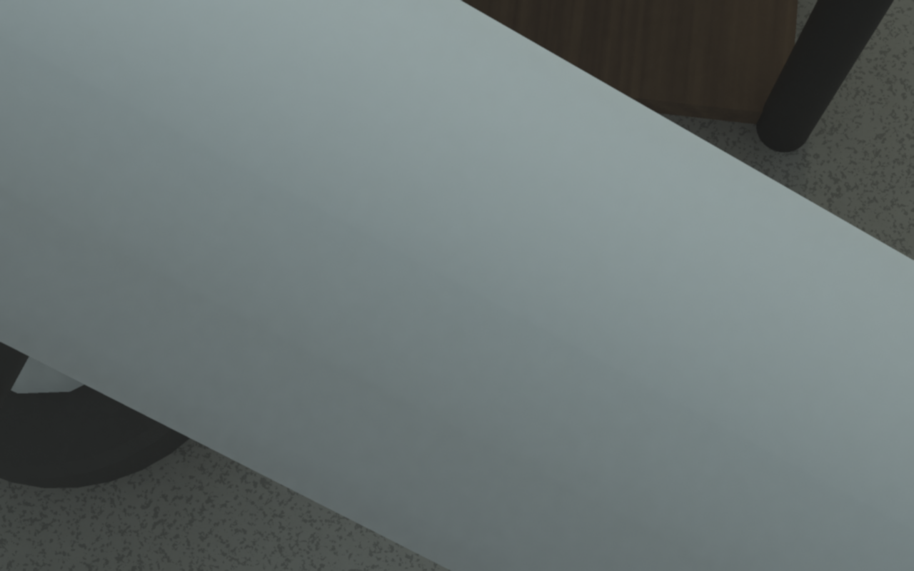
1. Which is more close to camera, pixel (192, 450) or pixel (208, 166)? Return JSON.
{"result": "pixel (208, 166)"}
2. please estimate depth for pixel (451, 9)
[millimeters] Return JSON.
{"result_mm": 214}
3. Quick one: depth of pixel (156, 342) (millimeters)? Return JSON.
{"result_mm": 197}
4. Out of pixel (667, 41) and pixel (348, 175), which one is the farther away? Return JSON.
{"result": "pixel (667, 41)"}
